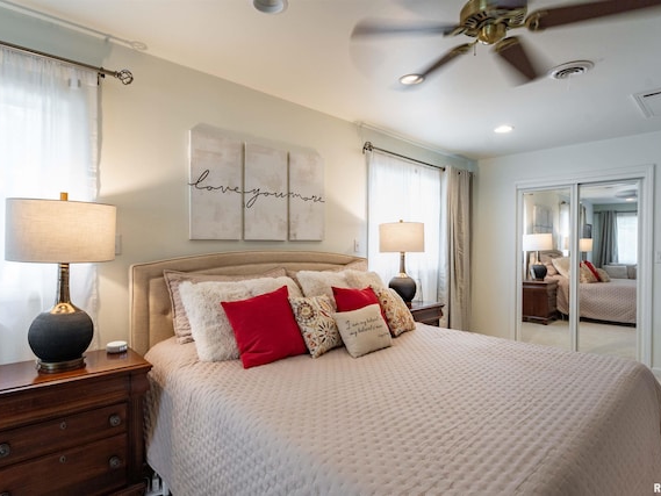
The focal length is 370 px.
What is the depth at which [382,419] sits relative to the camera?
1234 mm

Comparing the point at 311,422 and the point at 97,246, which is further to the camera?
the point at 97,246

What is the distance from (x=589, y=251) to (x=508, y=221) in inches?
35.7

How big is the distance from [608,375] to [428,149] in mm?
3141

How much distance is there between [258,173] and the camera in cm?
270

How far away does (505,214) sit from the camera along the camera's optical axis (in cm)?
471

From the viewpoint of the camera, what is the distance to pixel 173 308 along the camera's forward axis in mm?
2084

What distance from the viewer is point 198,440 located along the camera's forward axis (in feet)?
4.69

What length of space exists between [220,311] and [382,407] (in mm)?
981

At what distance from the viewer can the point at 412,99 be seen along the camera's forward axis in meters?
2.90

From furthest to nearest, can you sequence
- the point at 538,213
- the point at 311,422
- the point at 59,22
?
the point at 538,213
the point at 59,22
the point at 311,422

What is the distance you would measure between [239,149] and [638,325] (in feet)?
14.1

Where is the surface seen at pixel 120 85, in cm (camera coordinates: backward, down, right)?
(-211, -95, -123)

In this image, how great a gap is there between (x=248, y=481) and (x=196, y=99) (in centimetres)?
224

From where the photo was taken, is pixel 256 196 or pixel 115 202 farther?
pixel 256 196

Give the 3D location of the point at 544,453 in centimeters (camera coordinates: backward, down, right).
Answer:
(-104, 58, 60)

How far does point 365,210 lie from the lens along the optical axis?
11.7 feet

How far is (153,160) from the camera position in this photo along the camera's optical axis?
223cm

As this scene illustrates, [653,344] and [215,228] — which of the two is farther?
[653,344]

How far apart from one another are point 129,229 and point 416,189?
3.00 metres

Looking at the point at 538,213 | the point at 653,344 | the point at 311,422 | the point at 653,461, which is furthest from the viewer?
the point at 538,213

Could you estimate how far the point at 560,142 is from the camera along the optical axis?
13.5ft

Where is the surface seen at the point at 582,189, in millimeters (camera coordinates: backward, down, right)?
(-4203, -653, 2828)
